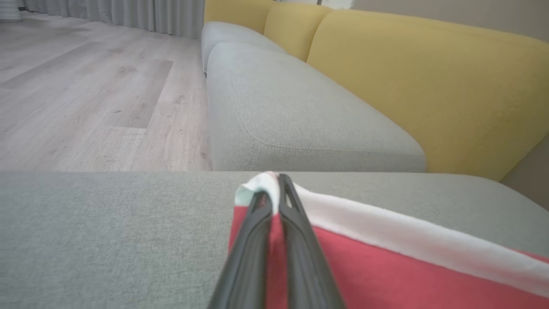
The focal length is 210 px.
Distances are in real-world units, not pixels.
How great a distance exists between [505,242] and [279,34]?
2.004m

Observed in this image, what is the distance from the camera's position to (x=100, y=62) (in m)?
1.425

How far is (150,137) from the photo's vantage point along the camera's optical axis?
882 millimetres

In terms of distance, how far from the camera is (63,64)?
127.2cm

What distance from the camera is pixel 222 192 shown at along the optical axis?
0.730 feet

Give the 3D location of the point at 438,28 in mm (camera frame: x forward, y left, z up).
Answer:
(643, -522, 434)

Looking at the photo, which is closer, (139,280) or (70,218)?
(139,280)

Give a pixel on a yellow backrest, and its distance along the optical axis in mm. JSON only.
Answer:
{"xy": [428, 77], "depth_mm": 639}

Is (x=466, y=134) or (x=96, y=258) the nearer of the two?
(x=96, y=258)

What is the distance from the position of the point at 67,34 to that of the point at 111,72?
1118mm

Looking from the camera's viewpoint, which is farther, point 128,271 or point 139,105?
point 139,105

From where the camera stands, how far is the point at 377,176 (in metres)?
0.342

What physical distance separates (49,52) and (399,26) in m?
2.170

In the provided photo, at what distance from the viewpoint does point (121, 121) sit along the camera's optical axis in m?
0.922

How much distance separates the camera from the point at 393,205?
266mm

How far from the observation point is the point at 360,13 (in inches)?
39.39

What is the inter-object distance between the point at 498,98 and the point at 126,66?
77.77 inches

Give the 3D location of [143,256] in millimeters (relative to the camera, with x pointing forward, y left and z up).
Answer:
(146, 93, -66)
